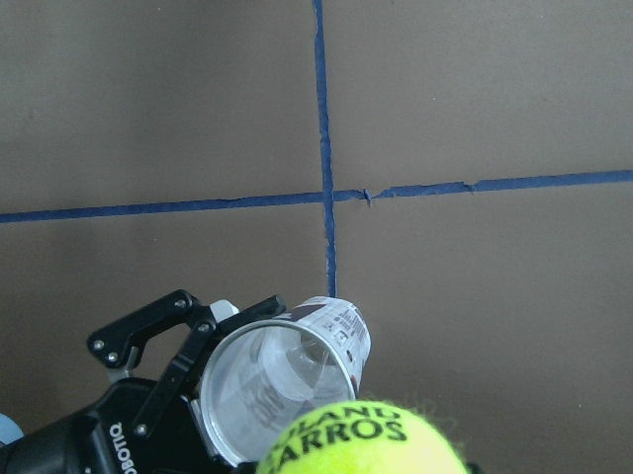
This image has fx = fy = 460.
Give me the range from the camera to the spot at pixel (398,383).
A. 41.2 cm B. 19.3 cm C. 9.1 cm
A.
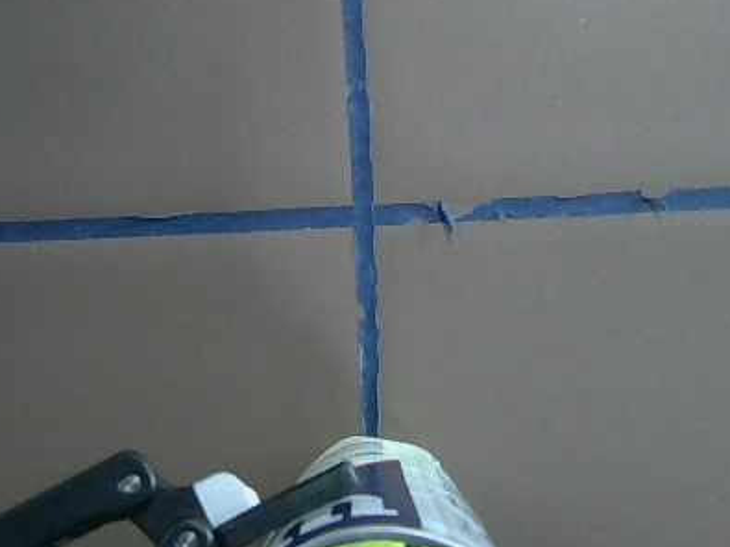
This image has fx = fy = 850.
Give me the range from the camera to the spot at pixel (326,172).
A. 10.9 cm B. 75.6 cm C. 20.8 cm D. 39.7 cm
D.
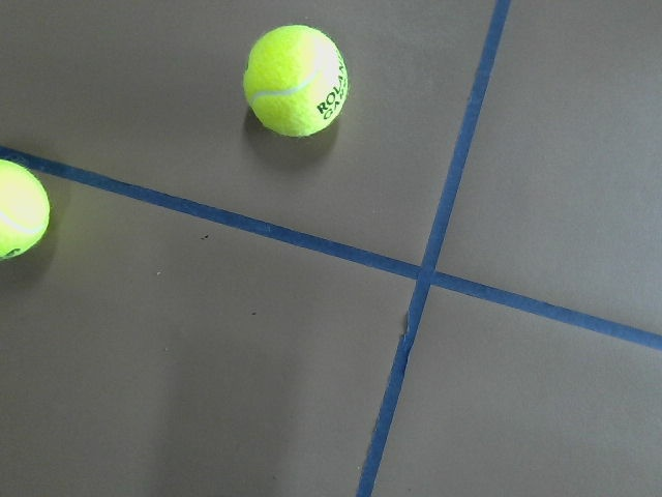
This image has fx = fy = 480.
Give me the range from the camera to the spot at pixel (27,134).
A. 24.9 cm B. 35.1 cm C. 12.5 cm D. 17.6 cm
B.
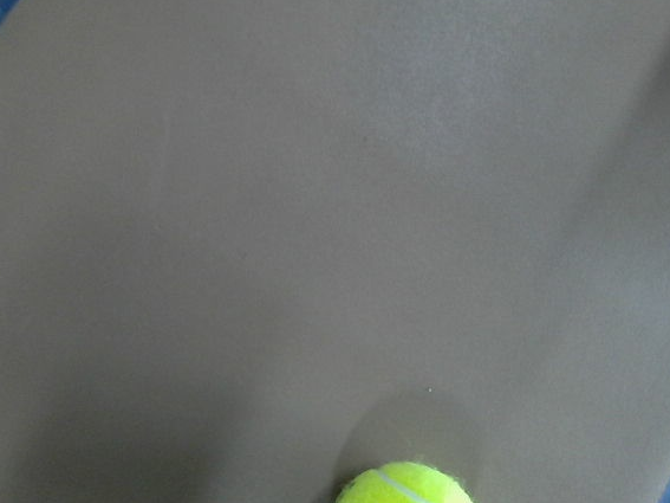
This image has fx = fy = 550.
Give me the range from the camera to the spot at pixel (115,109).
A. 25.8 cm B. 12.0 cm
A.
